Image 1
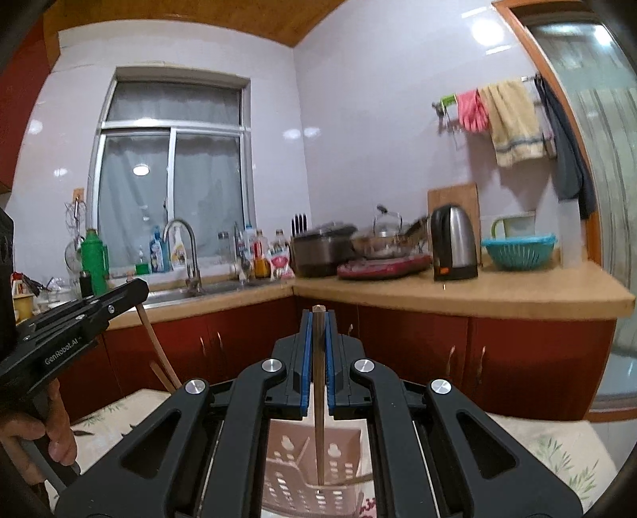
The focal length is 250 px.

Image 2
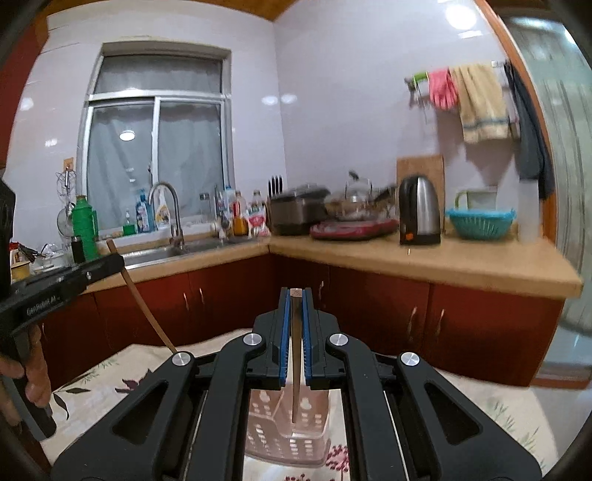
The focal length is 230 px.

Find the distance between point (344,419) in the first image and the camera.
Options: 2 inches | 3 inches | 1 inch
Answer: 3 inches
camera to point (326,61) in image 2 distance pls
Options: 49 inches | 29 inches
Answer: 49 inches
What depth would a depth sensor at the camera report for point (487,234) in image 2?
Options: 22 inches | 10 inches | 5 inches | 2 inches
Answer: 22 inches
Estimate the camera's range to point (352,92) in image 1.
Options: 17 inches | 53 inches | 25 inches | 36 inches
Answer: 53 inches
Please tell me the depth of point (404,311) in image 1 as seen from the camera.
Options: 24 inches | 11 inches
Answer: 24 inches
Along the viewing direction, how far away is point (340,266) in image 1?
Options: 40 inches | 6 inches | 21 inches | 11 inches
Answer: 40 inches
